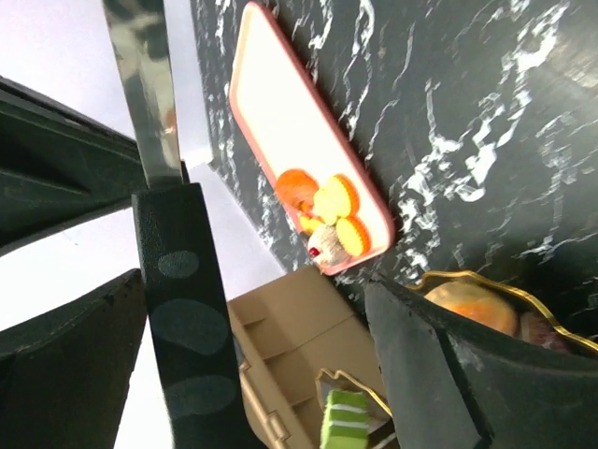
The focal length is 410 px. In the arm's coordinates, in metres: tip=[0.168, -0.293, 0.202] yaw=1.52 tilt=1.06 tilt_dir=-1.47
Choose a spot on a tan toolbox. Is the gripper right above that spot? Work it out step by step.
Tan toolbox: pixel (294, 327)
Where the gripper would land: (585, 107)
Gap right in the image ≈ -0.073 m
Gap up in the image ≈ -0.394 m
Image right, in the arm's axes = (cos(yaw), sin(yaw)) = (cos(1.52), sin(1.52)) = (0.051, 0.999)
Image up, in the arm's axes = (-sin(yaw), cos(yaw)) = (-0.999, 0.051)
Move = gap right * image right + gap up * image up = -0.073 * (0.051, 0.999) + (-0.394) * (-0.999, 0.051) = (0.390, -0.093) m
Target = tip + move = (0.168, -0.293) + (0.390, -0.093) = (0.558, -0.386) m
Length of the move = sqrt(0.390^2 + (-0.093)^2) = 0.401 m
Lined up (within 0.02 m)? 0.401 >= 0.02, so no
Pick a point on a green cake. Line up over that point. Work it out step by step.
Green cake: pixel (344, 416)
Where the gripper would land: (585, 107)
Gap right in the image ≈ 0.053 m (measured parallel to the ground, though from here the point appears left of the landing spot)
Gap up in the image ≈ -0.170 m
Image right, in the arm's axes = (cos(yaw), sin(yaw)) = (cos(1.52), sin(1.52)) = (0.051, 0.999)
Image up, in the arm's axes = (-sin(yaw), cos(yaw)) = (-0.999, 0.051)
Move = gap right * image right + gap up * image up = 0.053 * (0.051, 0.999) + (-0.170) * (-0.999, 0.051) = (0.173, 0.044) m
Target = tip + move = (0.168, -0.293) + (0.173, 0.044) = (0.341, -0.249) m
Length of the move = sqrt(0.173^2 + 0.044^2) = 0.179 m
Lined up to begin with (within 0.02 m)? 0.179 >= 0.02, so no
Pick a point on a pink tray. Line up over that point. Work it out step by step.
Pink tray: pixel (285, 121)
Where the gripper would land: (585, 107)
Gap right in the image ≈ -0.259 m
Gap up in the image ≈ -0.218 m
Image right, in the arm's axes = (cos(yaw), sin(yaw)) = (cos(1.52), sin(1.52)) = (0.051, 0.999)
Image up, in the arm's axes = (-sin(yaw), cos(yaw)) = (-0.999, 0.051)
Move = gap right * image right + gap up * image up = -0.259 * (0.051, 0.999) + (-0.218) * (-0.999, 0.051) = (0.205, -0.270) m
Target = tip + move = (0.168, -0.293) + (0.205, -0.270) = (0.373, -0.563) m
Length of the move = sqrt(0.205^2 + (-0.270)^2) = 0.339 m
Lined up to begin with (within 0.02 m)? 0.339 >= 0.02, so no
